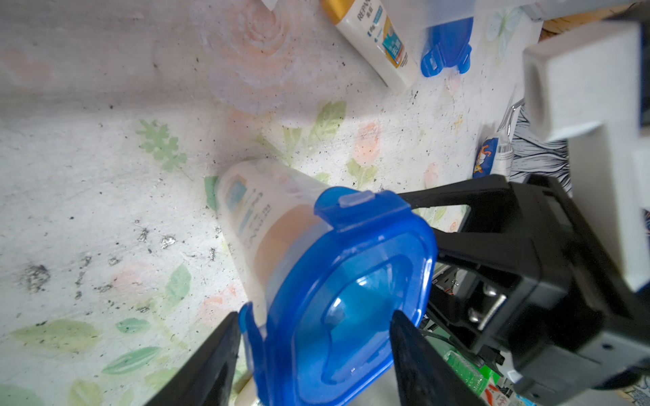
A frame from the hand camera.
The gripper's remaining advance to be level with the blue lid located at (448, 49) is 27.1 centimeters.
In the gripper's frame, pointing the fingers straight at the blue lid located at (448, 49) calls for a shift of 16.4 centimeters to the right and 11.3 centimeters up.
